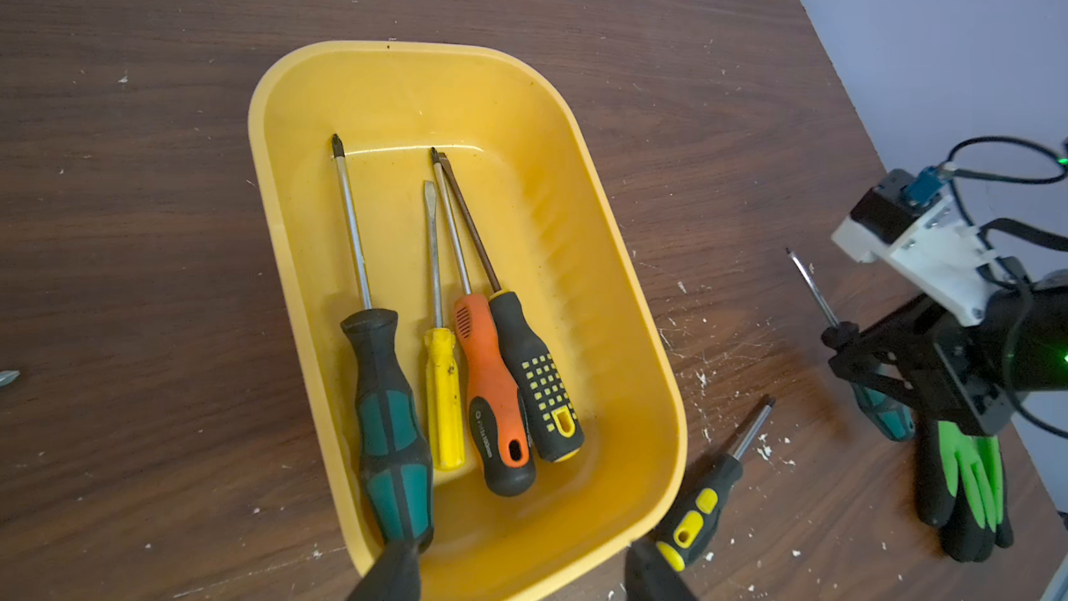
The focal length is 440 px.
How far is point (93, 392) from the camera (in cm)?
18.8
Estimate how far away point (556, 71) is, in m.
0.37
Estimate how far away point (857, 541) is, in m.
0.34
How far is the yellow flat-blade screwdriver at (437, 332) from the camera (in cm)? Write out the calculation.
Real span ~ 15.9 cm
Edges: (425, 181), (449, 470)
Span in the image = sqrt((449 - 425)**2 + (470 - 181)**2) = 290 px
Distance from the camera = focal length * real span / span in the image = 440 * 15.9 / 290 = 24.1 cm
